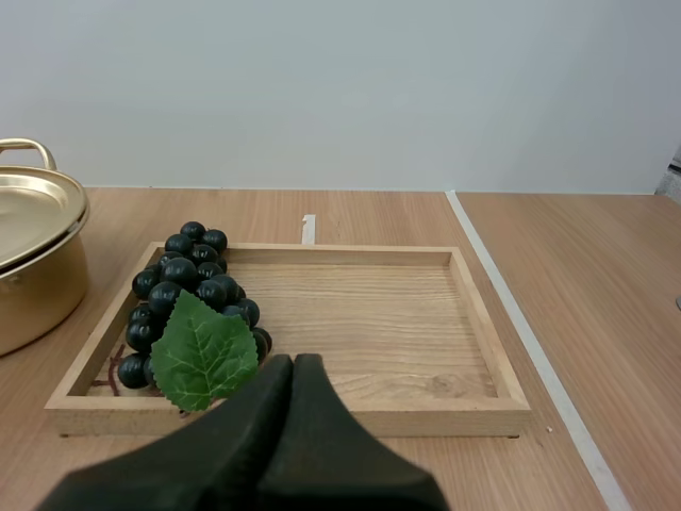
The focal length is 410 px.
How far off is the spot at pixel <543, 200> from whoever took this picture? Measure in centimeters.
About 48.3 cm
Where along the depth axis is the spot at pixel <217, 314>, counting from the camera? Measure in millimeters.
About 224 mm
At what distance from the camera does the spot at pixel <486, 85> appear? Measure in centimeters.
About 42.4 cm
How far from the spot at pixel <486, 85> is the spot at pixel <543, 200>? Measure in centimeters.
About 15.3 cm
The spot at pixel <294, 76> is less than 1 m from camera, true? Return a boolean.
True
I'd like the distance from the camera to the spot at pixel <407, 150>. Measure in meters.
About 0.461 m
